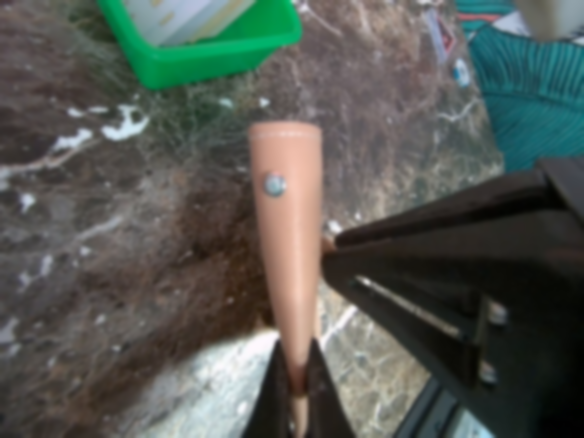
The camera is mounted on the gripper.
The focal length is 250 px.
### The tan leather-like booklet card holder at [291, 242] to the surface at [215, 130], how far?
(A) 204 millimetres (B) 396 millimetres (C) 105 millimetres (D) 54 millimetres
(C) 105 millimetres

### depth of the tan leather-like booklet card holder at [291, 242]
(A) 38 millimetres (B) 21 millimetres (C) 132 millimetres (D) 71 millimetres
(D) 71 millimetres

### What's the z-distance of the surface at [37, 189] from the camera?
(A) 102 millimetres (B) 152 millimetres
(A) 102 millimetres

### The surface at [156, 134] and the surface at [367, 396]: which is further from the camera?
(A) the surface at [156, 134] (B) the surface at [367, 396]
(B) the surface at [367, 396]

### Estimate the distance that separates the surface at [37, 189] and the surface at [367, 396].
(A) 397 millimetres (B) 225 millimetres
(B) 225 millimetres

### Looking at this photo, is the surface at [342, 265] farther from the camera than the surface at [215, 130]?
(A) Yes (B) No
(B) No

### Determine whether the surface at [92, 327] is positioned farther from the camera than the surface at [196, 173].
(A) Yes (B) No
(B) No

